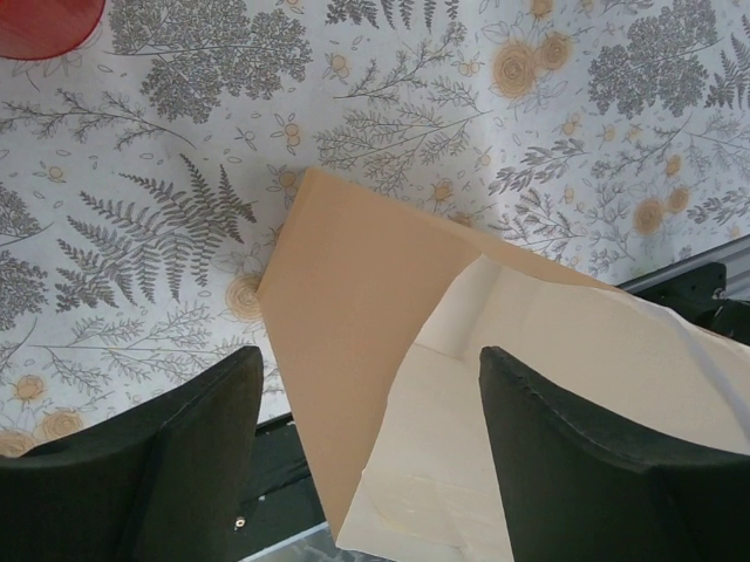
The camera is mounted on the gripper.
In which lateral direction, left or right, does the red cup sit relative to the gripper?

left

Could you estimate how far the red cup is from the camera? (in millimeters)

304

